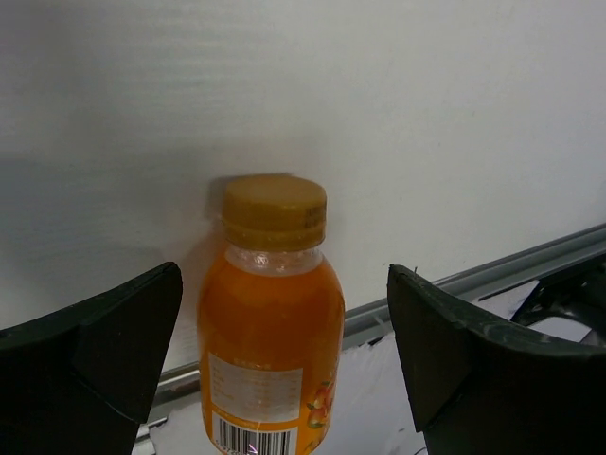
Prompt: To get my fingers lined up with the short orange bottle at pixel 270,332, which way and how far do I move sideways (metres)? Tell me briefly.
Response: Roughly 0.004m to the left.

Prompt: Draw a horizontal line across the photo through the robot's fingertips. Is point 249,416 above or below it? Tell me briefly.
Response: Point 249,416 appears below the robot's fingertips in the photo.

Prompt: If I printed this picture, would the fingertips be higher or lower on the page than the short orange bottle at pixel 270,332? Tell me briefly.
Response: The fingertips are higher in the picture.

